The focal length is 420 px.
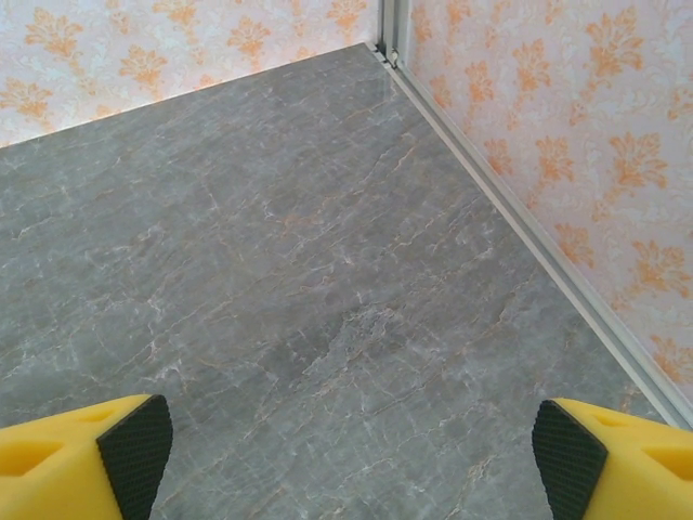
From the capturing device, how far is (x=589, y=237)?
0.424 m

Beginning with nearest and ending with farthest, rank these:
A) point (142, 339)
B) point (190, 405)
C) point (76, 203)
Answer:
point (190, 405) < point (142, 339) < point (76, 203)

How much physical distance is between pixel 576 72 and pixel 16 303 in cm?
56.3

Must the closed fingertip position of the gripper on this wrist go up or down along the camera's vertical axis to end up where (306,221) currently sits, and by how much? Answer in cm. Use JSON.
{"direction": "up", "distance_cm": 7.2}

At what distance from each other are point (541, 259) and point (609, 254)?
0.210ft

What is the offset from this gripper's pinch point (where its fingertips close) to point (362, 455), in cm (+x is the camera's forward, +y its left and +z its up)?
(23.1, -0.8, -11.8)

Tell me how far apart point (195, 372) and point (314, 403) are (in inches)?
4.24

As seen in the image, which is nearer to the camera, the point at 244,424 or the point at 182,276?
the point at 244,424

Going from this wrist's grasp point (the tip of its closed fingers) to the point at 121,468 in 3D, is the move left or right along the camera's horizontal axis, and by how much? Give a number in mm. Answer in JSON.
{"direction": "left", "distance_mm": 42}

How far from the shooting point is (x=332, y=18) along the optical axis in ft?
1.958

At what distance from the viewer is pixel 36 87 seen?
1.656ft

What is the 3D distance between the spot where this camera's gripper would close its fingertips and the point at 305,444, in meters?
0.264

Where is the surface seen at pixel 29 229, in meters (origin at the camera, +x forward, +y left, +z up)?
(0.453, 0.347, 0.030)

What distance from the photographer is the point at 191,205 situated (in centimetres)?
46.3

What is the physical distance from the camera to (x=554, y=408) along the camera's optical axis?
0.279 feet

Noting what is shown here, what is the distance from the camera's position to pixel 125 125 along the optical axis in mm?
537

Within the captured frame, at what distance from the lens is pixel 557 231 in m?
0.467

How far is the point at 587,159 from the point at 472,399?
24.5 centimetres

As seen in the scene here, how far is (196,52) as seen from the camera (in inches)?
21.72

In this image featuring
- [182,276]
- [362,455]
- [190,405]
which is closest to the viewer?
[362,455]

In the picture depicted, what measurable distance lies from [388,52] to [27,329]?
1.888ft

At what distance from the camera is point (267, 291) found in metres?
0.403

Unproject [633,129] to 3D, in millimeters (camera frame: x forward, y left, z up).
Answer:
(338, -228, 102)

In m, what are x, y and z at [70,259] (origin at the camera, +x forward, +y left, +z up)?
(0.430, 0.287, -0.003)

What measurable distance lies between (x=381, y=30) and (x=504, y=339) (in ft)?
1.614

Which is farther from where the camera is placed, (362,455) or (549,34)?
(549,34)

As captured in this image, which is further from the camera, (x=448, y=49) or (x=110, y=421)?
(x=448, y=49)
